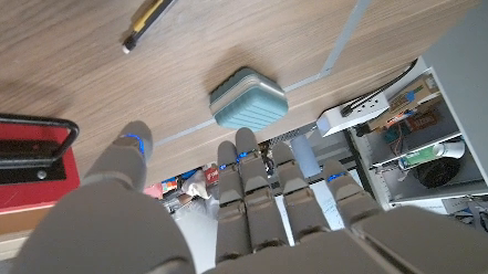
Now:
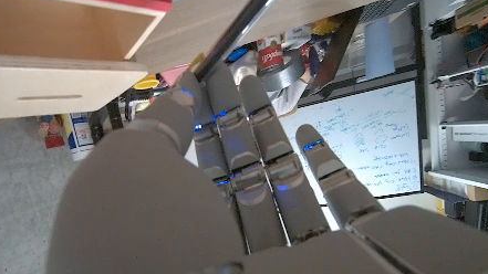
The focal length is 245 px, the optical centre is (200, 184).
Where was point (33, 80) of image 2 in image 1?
out of view
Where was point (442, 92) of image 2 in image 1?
[381, 175]
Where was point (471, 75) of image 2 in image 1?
[397, 162]
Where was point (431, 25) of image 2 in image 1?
[354, 128]
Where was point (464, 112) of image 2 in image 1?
[405, 190]
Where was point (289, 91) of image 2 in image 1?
hidden
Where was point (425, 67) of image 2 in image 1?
[361, 158]
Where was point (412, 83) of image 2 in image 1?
[354, 171]
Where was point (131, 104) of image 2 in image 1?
hidden
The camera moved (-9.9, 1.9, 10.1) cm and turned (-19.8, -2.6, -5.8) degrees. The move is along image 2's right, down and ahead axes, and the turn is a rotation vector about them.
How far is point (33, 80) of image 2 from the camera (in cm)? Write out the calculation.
Match in image 1: out of view, so can't triangulate
Depth by eye: about 19.5 cm
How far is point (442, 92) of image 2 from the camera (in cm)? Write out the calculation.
Match in image 1: (381, 175)
Lens distortion: small, but non-square pixels can throw off triangulation
Depth by eye: about 169.8 cm
